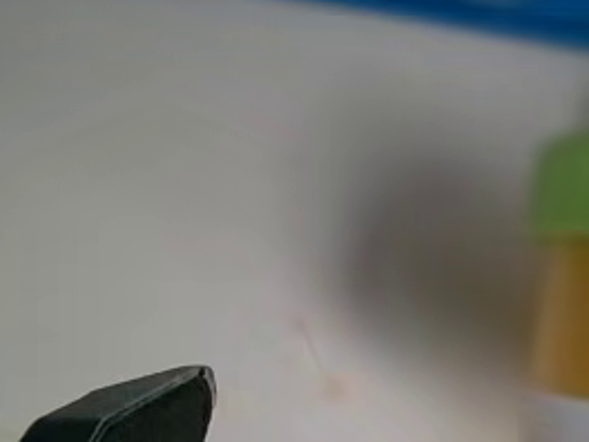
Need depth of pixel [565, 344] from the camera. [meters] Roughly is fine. 0.11
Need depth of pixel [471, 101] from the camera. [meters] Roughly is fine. 0.13
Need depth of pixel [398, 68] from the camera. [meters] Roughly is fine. 0.14
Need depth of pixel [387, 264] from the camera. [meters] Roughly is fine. 0.14
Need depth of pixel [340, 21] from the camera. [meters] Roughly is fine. 0.14
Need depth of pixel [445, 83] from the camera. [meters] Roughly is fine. 0.14
